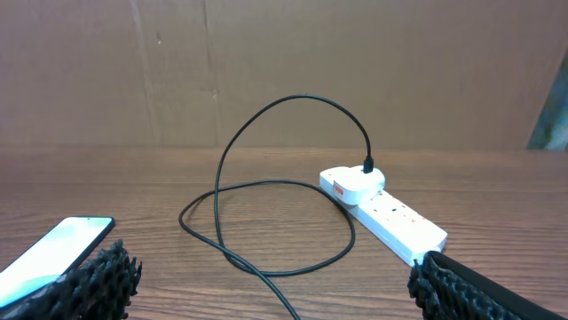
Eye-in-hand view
<question>After a horizontal flip of the picture, would the phone at (53,249) sit further to the right or left than the socket at (390,218)?</question>
<answer>right</answer>
<question>Trimming a strip off just one side edge, which side, left or right, would you crop to cut out the phone at (53,249) but keep the socket at (390,218)?</question>
<answer>left</answer>
